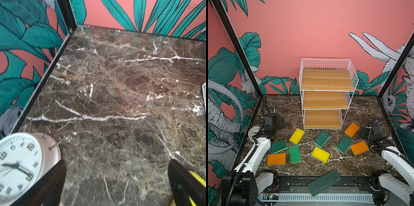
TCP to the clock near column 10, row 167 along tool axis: 6.5 cm
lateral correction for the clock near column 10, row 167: Left
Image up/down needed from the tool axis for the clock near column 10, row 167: Down
